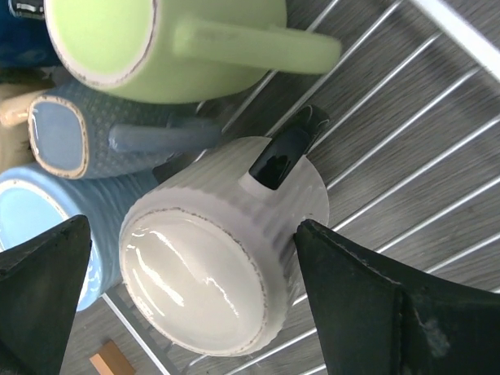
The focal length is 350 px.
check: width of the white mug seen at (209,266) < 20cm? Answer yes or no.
Yes
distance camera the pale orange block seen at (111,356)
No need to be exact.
42cm
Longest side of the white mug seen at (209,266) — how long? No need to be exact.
11cm
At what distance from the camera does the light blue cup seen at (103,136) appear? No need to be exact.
18cm
